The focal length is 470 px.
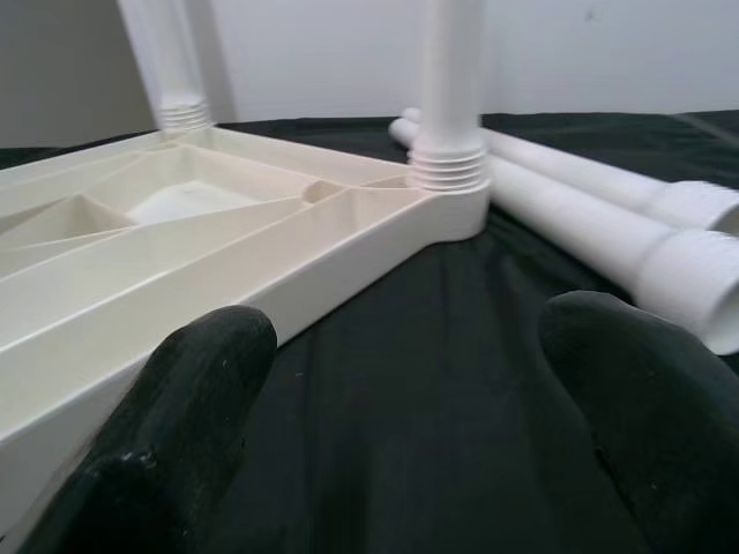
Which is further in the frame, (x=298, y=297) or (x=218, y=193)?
(x=218, y=193)

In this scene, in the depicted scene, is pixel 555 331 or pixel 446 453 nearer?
pixel 555 331

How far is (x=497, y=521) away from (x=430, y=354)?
0.079m

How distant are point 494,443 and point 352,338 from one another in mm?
86

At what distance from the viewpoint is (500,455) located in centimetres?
17.1

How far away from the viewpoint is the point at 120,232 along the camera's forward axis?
28.9 centimetres

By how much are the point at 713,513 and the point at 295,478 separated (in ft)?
0.453

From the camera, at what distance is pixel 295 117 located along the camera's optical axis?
59.6 centimetres

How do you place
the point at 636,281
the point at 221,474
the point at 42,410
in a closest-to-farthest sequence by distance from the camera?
the point at 221,474 < the point at 42,410 < the point at 636,281

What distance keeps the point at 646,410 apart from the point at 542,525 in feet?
0.327

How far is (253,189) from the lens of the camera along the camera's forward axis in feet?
1.342

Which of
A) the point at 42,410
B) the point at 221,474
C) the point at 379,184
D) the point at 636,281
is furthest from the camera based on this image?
the point at 379,184

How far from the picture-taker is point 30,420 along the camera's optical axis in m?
0.158

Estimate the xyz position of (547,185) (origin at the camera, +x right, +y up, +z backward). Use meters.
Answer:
(0.113, 0.054, -0.296)

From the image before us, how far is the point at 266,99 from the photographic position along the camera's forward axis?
59.0cm

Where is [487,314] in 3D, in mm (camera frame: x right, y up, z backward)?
(61, -22, -240)

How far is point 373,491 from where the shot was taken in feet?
0.534

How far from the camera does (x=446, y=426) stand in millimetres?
183

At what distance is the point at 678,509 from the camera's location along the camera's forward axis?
63 mm

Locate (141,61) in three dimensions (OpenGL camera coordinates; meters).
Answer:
(-0.282, 0.259, -0.580)

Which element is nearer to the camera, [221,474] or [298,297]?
[221,474]

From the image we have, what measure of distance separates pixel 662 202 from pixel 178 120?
446mm

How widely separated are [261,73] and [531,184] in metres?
0.406
